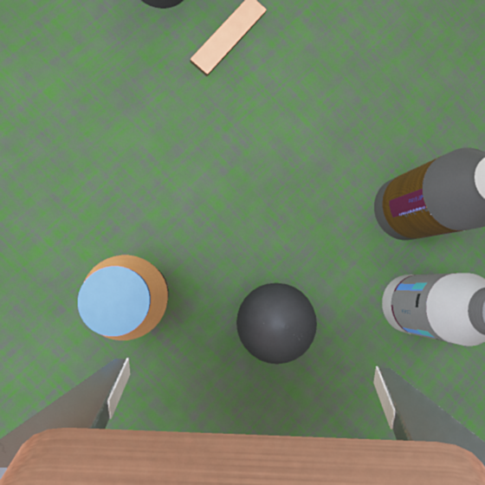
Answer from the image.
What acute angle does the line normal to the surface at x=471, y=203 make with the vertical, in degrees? 60 degrees
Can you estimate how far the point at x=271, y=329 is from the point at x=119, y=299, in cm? 12.5 centimetres
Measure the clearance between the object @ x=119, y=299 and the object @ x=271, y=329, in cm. 5.0 centimetres
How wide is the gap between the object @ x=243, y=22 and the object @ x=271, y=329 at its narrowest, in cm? 17.1 centimetres
